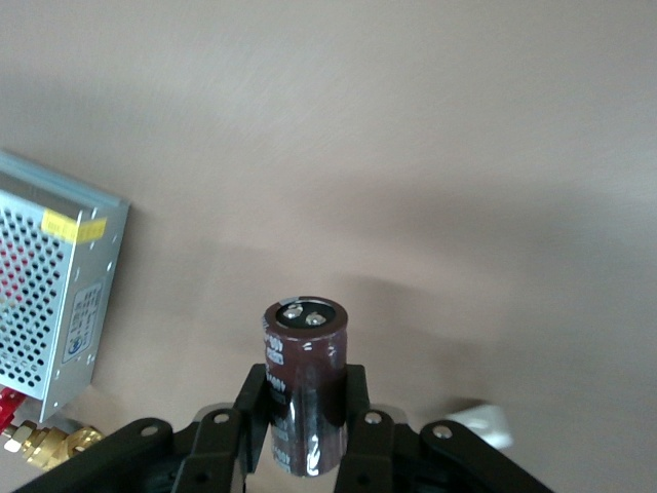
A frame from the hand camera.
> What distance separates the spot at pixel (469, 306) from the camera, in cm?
21.3 cm
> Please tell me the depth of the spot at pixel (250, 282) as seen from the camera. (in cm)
22.7 cm
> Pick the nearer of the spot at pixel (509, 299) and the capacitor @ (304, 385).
the capacitor @ (304, 385)
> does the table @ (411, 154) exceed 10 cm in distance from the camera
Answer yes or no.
yes
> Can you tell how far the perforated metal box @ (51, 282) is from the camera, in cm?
20.5 cm
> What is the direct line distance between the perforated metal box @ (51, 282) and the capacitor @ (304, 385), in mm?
156 mm
